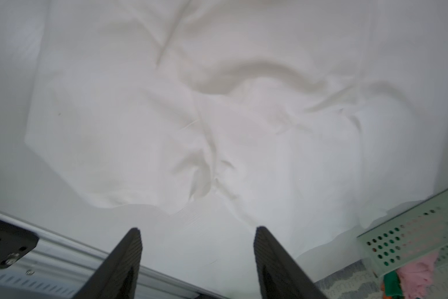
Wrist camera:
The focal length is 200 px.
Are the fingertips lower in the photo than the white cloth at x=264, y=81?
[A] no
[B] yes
B

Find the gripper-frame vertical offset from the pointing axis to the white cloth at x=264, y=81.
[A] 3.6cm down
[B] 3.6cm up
B

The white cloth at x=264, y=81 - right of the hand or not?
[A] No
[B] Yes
B

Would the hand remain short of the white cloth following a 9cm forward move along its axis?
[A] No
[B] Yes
B

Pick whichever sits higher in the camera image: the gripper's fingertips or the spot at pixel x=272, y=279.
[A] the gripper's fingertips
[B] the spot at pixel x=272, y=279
A

